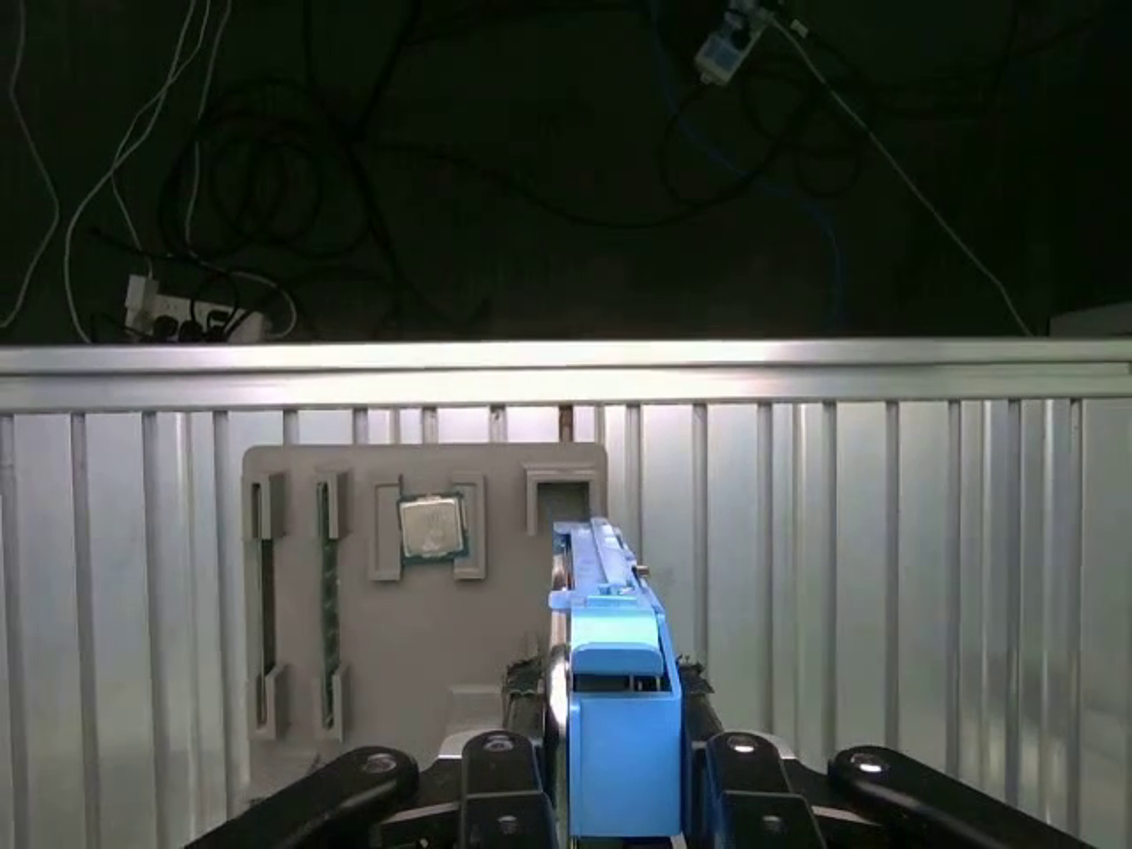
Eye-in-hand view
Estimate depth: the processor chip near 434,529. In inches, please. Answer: 15
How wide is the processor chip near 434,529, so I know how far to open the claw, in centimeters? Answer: 4
